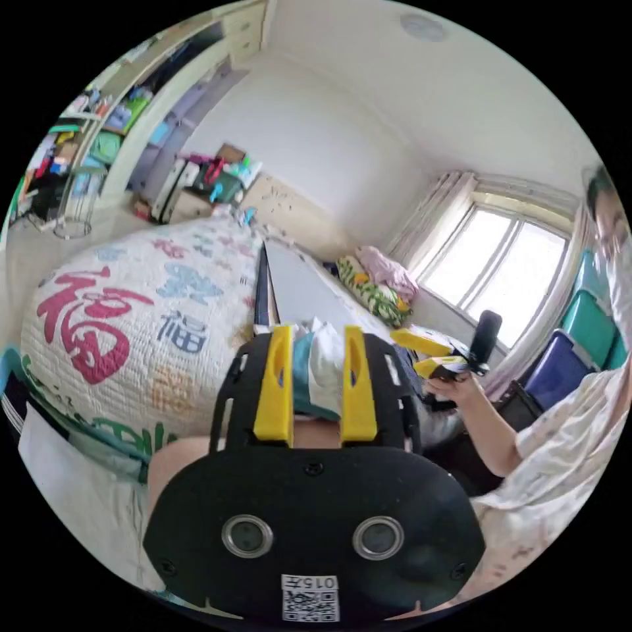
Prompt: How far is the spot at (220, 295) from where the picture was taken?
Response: 22.9 inches

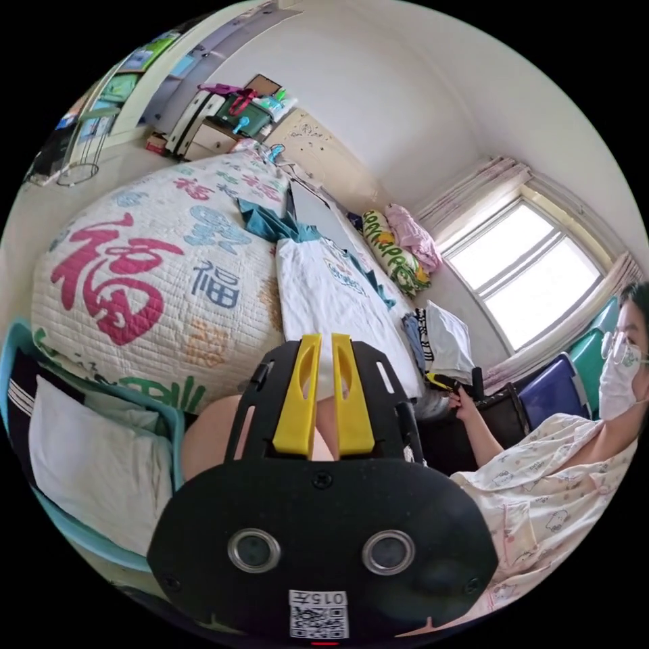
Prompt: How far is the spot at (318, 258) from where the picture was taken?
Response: 31.8 inches

